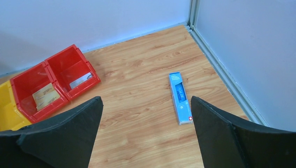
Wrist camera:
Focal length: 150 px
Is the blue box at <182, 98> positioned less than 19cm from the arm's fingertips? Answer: No.
